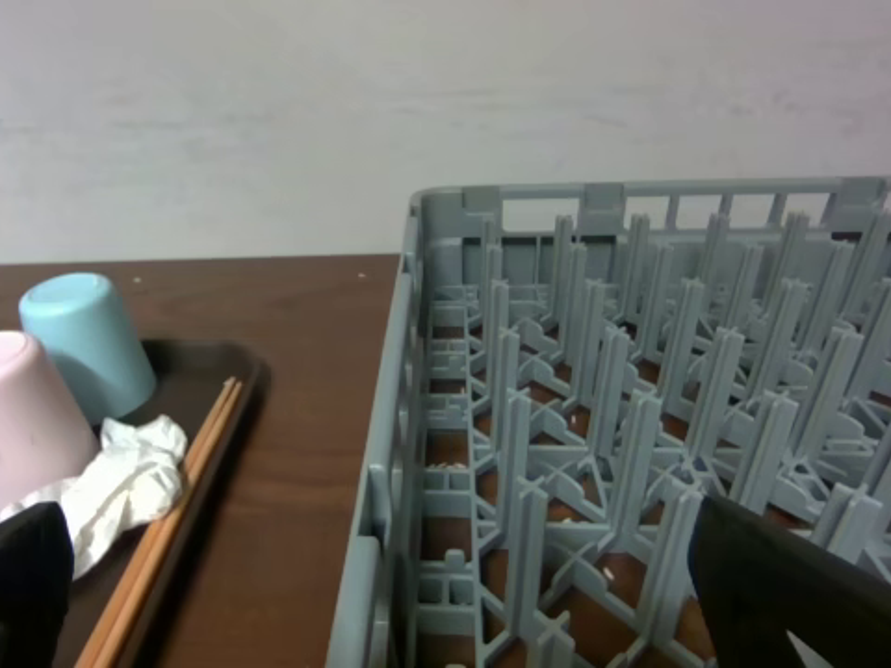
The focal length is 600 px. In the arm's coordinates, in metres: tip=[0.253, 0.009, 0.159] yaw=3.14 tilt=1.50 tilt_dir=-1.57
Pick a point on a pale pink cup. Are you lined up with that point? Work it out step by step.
Pale pink cup: pixel (15, 435)
Spot straight below the gripper: below the picture
Gap right in the picture ~ -0.203 m
Gap up in the picture ~ 0.181 m
Picture right, in the arm's axes = (cos(yaw), sin(yaw)) = (cos(3.14), sin(3.14)) = (-1.000, 0.002)
Picture up, in the arm's axes = (-sin(yaw), cos(yaw)) = (-0.002, -1.000)
Move = gap right * picture right + gap up * picture up = -0.203 * (-1.000, 0.002) + 0.181 * (-0.002, -1.000) = (0.203, -0.181) m
New position = tip + move = (0.253, 0.009) + (0.203, -0.181) = (0.456, -0.172) m
Distance to move = sqrt(0.203**2 + (-0.181)**2) = 0.272 m
Lined up (within 0.02 m)? 0.272 >= 0.02, so no
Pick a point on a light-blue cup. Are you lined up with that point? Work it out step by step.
Light-blue cup: pixel (75, 316)
Spot straight below the gripper: below the picture
Gap right in the picture ~ -0.197 m
Gap up in the picture ~ 0.258 m
Picture right, in the arm's axes = (cos(yaw), sin(yaw)) = (cos(3.14), sin(3.14)) = (-1.000, 0.002)
Picture up, in the arm's axes = (-sin(yaw), cos(yaw)) = (-0.002, -1.000)
Move = gap right * picture right + gap up * picture up = -0.197 * (-1.000, 0.002) + 0.258 * (-0.002, -1.000) = (0.196, -0.258) m
New position = tip + move = (0.253, 0.009) + (0.196, -0.258) = (0.449, -0.249) m
Distance to move = sqrt(0.196**2 + (-0.258)**2) = 0.324 m
Lined up (within 0.02 m)? 0.324 >= 0.02, so no
